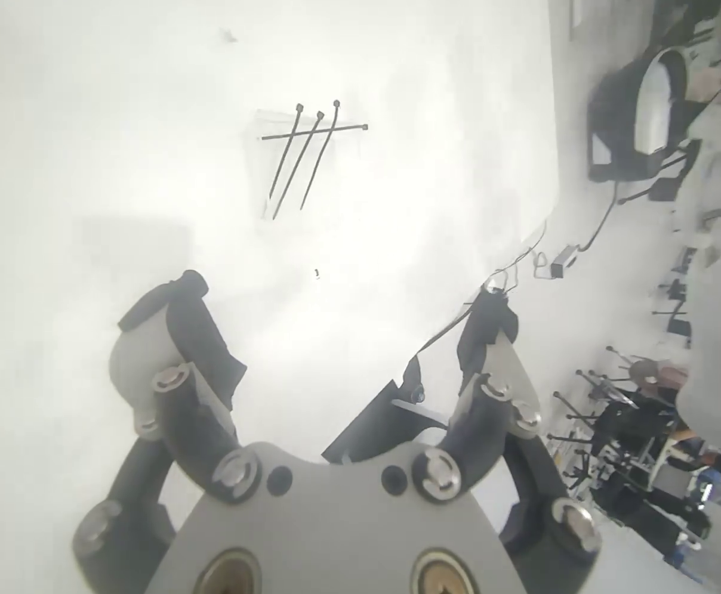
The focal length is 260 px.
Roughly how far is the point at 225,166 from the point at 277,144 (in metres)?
0.054

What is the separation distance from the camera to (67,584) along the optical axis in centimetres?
22.0

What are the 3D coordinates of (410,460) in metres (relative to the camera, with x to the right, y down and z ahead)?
(0.011, 0.038, 0.064)

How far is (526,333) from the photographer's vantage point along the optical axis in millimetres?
2083

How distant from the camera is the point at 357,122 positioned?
0.917 feet

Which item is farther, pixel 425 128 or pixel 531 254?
pixel 531 254

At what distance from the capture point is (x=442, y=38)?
1.037 ft

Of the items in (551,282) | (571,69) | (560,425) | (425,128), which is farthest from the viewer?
(560,425)

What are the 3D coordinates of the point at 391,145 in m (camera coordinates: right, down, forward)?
(0.035, -0.178, 0.310)

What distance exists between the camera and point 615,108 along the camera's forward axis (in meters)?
1.763

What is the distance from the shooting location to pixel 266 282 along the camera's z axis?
26.3 cm

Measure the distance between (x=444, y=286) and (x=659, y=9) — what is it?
336.8 centimetres

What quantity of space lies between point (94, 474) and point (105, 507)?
0.243 m

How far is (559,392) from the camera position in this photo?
8.882ft

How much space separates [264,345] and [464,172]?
0.359m

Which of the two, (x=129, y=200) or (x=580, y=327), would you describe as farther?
(x=580, y=327)

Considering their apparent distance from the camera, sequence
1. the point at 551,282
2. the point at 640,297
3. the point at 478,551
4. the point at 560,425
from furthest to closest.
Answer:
the point at 640,297, the point at 560,425, the point at 551,282, the point at 478,551

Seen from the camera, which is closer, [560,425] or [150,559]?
[150,559]

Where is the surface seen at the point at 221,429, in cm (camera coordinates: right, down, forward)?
(-3.9, 3.7, 7.2)

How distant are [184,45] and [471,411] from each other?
0.975 ft

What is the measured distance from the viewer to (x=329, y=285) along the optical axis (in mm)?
305

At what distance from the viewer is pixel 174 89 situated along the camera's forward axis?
19.0 centimetres

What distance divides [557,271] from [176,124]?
99.48 inches
